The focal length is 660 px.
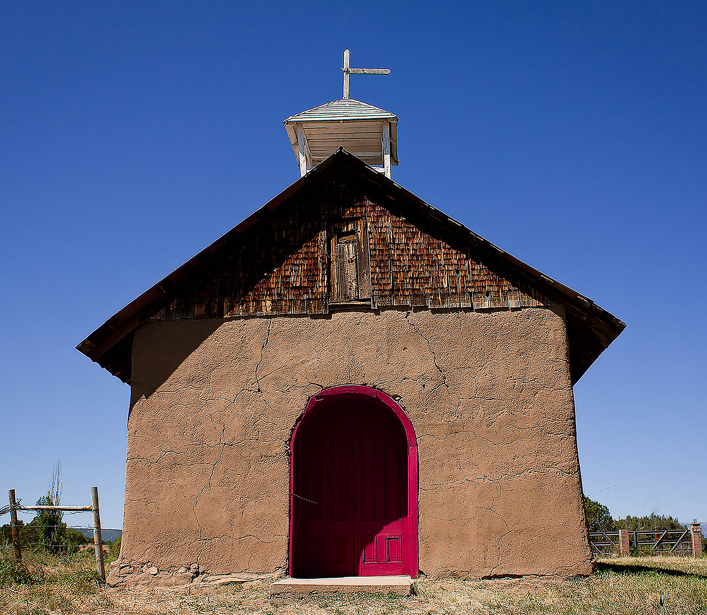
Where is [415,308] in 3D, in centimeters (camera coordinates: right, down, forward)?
(97, 2, 1031)

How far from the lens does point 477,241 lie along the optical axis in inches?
409

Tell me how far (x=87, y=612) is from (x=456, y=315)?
6.45m

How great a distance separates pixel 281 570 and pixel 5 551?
5151 millimetres

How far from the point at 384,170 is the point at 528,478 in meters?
7.18

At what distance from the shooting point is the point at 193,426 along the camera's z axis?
9.99 metres

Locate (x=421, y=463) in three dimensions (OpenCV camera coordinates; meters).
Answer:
(0.98, 2.26, 9.59)

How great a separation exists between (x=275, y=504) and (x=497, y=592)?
3.28 metres

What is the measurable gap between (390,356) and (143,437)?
12.9 ft

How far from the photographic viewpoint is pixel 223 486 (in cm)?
968

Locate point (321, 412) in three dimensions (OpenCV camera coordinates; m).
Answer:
(-0.51, 1.67, 10.52)

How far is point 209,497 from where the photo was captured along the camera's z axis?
9656mm

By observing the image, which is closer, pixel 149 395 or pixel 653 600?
pixel 653 600

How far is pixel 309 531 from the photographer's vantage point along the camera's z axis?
10.2 m

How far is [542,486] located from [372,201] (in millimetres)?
5188

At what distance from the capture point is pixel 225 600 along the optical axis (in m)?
8.79

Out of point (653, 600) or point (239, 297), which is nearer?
point (653, 600)

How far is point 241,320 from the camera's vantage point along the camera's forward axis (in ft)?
34.2

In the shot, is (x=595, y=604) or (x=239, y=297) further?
(x=239, y=297)

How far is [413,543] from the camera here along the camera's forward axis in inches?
371

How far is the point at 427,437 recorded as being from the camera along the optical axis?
9.70 m
